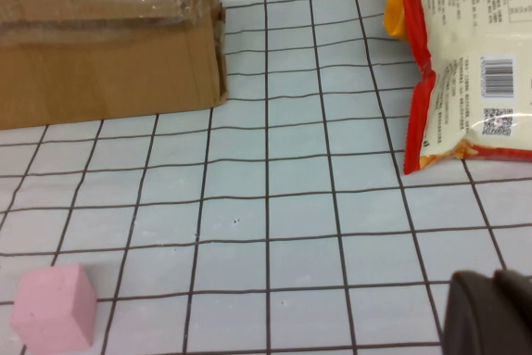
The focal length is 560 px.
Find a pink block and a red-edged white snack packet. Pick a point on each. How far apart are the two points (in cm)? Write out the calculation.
Pink block: pixel (53, 320), depth: about 31.5 cm
Red-edged white snack packet: pixel (487, 49), depth: about 40.0 cm
Offset in the image plane: about 32.2 cm
Depth offset = 40.0 - 31.5 = 8.5 cm
Straight-line distance = sqrt(offset in the image plane^2 + depth offset^2) = sqrt(32.2^2 + 8.5^2) = 33.3 cm
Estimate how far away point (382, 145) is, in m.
0.446
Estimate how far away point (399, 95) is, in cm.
48.9
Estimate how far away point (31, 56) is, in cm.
43.8
